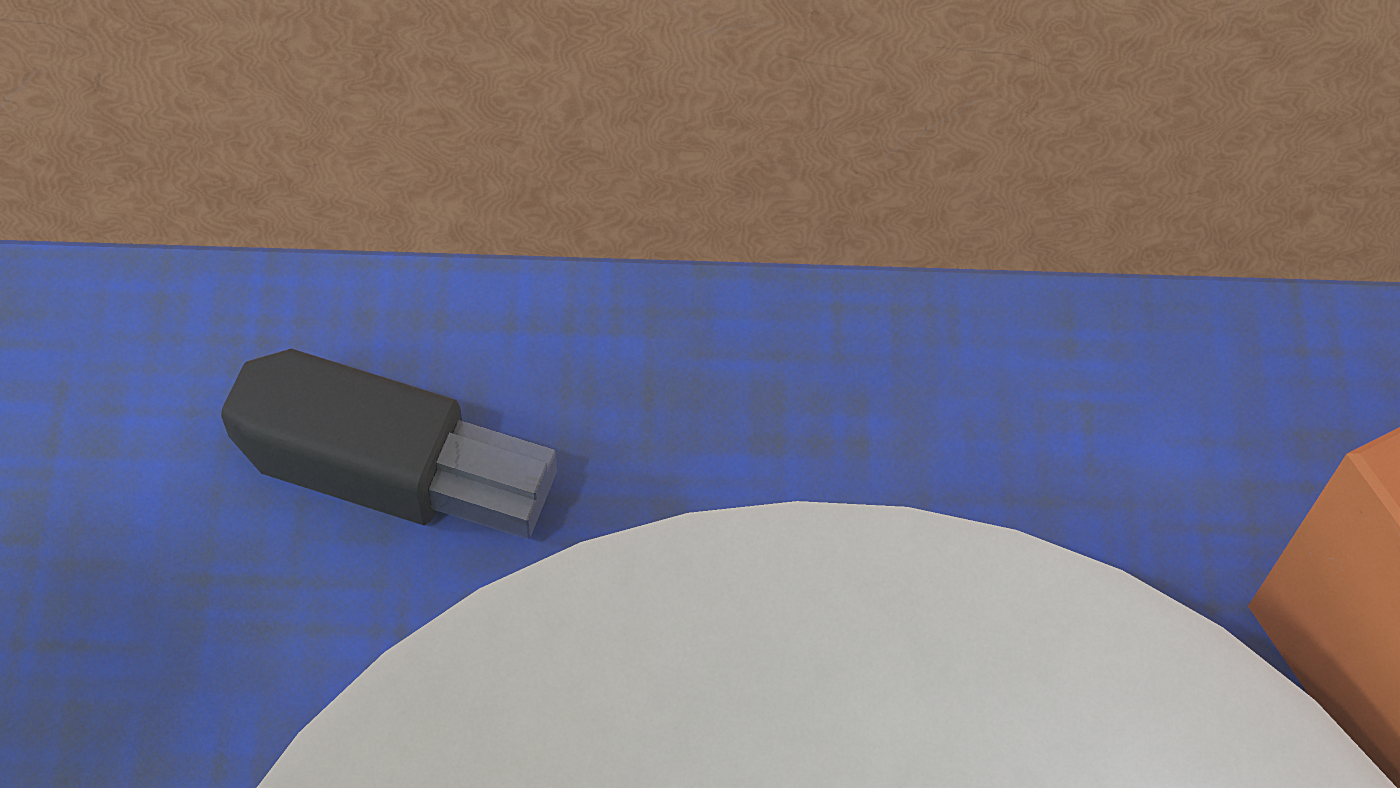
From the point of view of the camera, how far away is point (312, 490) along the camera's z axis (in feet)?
1.043

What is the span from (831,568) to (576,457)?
48 millimetres

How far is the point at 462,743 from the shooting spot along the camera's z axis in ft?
0.931

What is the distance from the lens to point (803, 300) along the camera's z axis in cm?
33.5

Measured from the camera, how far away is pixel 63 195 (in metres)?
0.915

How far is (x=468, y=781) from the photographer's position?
0.284 metres

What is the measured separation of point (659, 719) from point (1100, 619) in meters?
0.060

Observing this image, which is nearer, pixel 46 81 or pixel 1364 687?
pixel 1364 687

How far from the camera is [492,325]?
33.2 centimetres

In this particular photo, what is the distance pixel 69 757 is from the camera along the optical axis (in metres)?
0.298

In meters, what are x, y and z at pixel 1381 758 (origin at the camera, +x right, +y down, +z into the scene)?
(0.092, 0.049, 0.294)

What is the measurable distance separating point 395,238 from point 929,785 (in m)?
0.677

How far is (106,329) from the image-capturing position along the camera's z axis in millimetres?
329

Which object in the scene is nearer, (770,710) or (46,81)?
(770,710)

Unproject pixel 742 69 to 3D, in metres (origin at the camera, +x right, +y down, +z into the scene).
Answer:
(0.016, -0.123, 0.829)

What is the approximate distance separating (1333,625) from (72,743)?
171mm

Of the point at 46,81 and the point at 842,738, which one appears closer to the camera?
the point at 842,738

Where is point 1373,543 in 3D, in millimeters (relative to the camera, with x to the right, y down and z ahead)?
(84, 19, 272)

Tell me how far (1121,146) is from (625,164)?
198 mm

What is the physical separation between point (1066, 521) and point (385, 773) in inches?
4.16

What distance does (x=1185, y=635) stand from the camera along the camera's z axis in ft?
0.942
